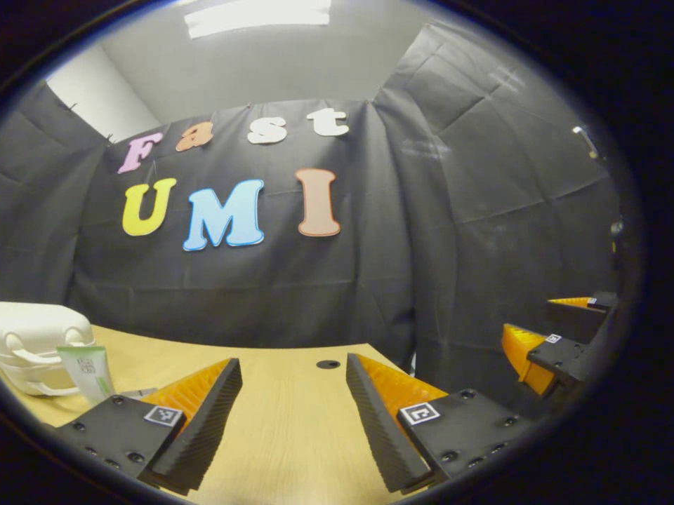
need distance the spot at pixel (x=380, y=110) to the spot at pixel (x=221, y=370)
Give it in centimeters.

121.0 cm

need distance the spot at pixel (x=249, y=266) to the spot at pixel (x=312, y=87)
Give it in centimeters.

153.6 cm

need distance the spot at pixel (x=216, y=367) to the spot at pixel (x=247, y=207)
Give it in centimeters.

71.8 cm

The spot at pixel (x=246, y=259) and the spot at pixel (x=216, y=367): which of them is farther from the lens?

the spot at pixel (x=246, y=259)

How far away does the spot at pixel (x=247, y=207) sit from the point where this was shot (centimeters)?

72.6 cm

